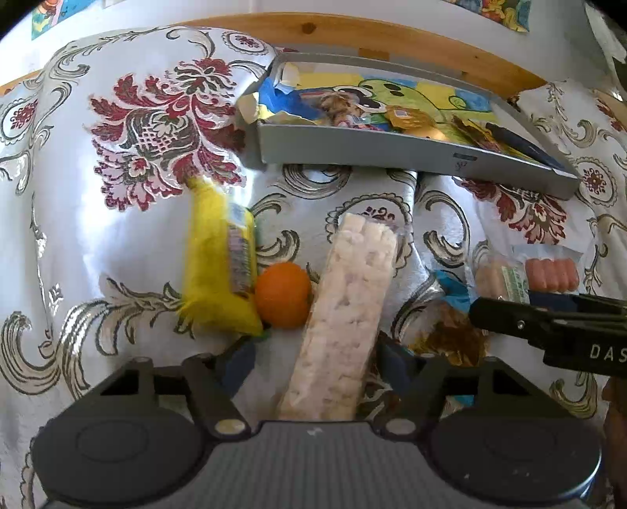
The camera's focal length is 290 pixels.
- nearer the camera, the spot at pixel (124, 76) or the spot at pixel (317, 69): spot at pixel (124, 76)
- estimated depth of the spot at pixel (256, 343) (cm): 15.8
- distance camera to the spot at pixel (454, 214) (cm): 20.6
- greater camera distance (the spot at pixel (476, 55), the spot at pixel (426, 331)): spot at pixel (476, 55)
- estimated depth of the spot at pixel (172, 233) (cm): 16.9
